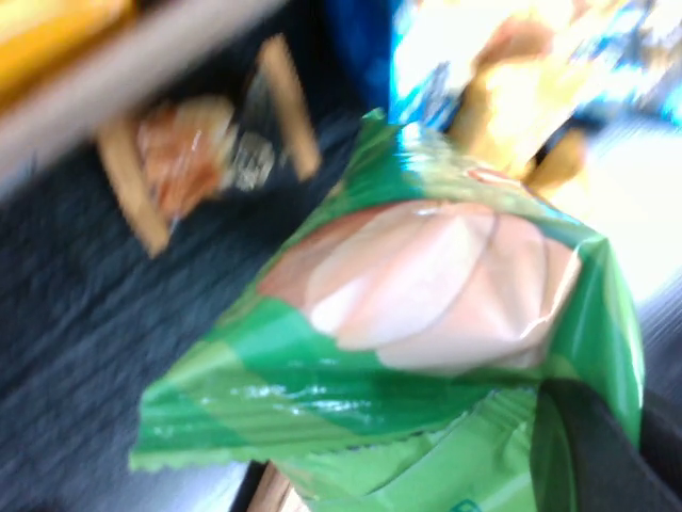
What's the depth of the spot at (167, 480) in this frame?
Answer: Roughly 29.8 centimetres from the viewpoint.
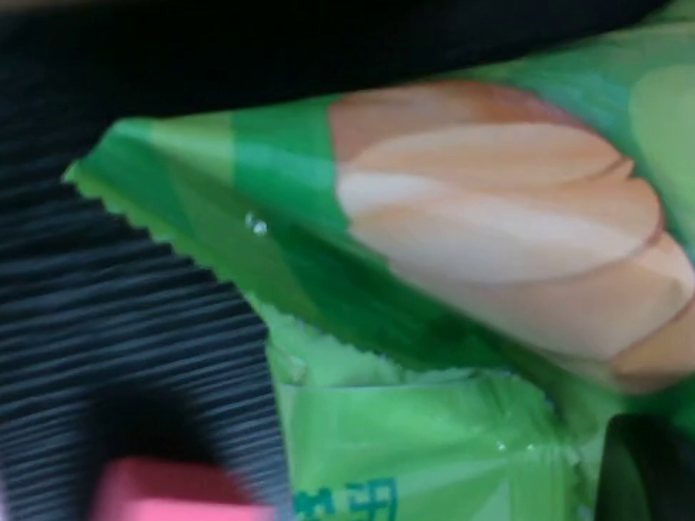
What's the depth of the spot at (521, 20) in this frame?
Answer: Roughly 29.0 centimetres from the viewpoint.
